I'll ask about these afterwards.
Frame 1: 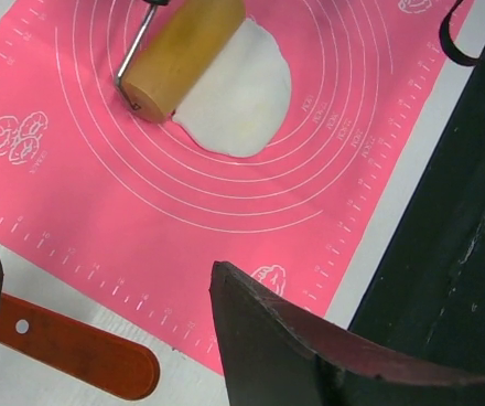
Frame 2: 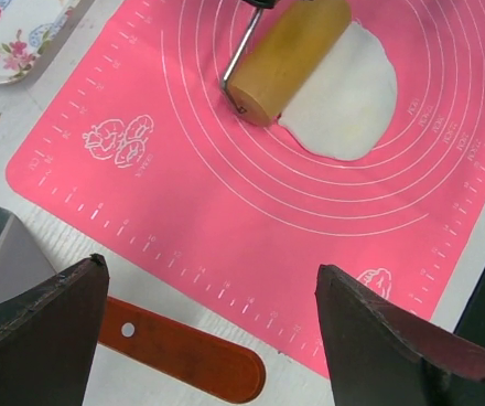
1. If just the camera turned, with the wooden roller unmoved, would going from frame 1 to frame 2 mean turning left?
yes
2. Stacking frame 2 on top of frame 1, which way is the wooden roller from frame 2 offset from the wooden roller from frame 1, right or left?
right
